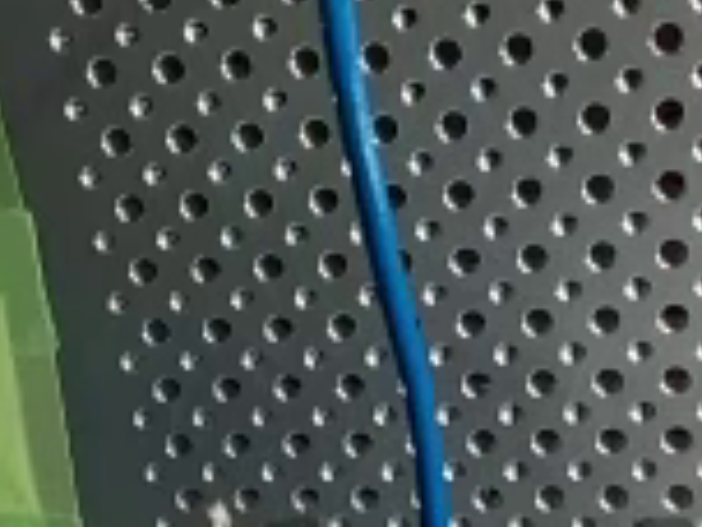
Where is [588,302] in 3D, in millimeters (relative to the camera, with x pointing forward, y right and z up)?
(407, 70, -11)

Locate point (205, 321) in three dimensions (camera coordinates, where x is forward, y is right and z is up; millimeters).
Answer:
(436, -45, -18)

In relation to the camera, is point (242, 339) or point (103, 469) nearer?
point (242, 339)

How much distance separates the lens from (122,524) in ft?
1.545

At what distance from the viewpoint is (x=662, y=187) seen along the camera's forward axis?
394 millimetres

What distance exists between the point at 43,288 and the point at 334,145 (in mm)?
107

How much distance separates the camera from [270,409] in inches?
17.41

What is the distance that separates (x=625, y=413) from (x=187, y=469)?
0.145 meters

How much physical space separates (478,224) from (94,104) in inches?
4.59

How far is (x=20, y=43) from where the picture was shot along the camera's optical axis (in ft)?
1.371

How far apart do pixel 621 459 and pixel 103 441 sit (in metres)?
0.169

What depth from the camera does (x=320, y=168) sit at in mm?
411

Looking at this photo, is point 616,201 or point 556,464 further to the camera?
point 556,464

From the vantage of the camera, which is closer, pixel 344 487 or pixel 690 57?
pixel 690 57

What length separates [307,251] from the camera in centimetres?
42.1

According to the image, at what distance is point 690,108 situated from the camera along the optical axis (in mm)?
381

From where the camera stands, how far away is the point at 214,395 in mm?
445
